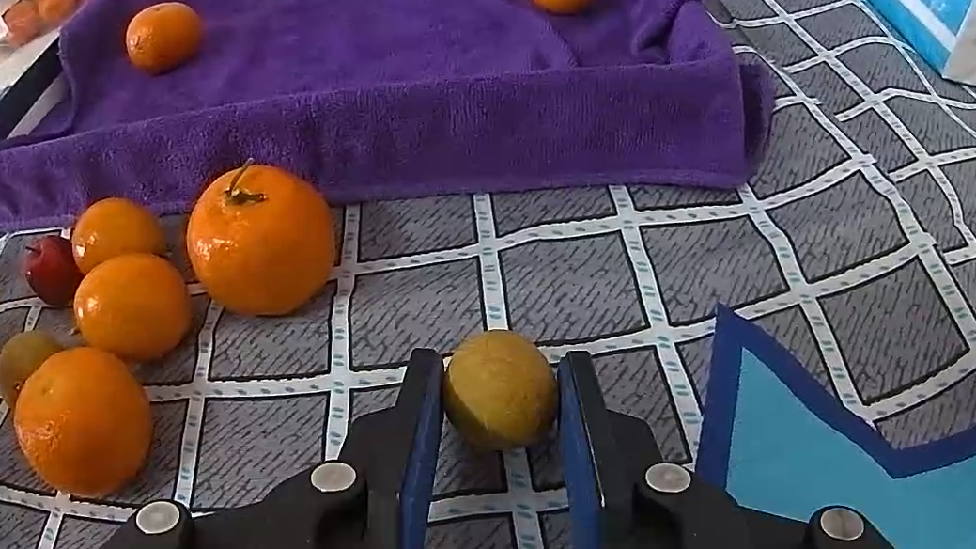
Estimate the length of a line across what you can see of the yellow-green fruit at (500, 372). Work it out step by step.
True span ~ 2.4 cm
Edge pixels: (500, 330), (500, 450)
Span in pixels = 450 - 330 = 120 px
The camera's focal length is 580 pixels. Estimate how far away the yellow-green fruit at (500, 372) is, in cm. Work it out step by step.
Distance from the camera = focal length * true span / span in pixels = 580 * 2.4 / 120 = 11.6 cm
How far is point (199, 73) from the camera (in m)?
0.247
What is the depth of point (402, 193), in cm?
17.9
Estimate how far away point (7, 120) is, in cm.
20.9
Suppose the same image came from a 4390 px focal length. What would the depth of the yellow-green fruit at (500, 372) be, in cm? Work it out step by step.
Distance from the camera = focal length * true span / span in pixels = 4390 * 2.4 / 120 = 87.8 cm
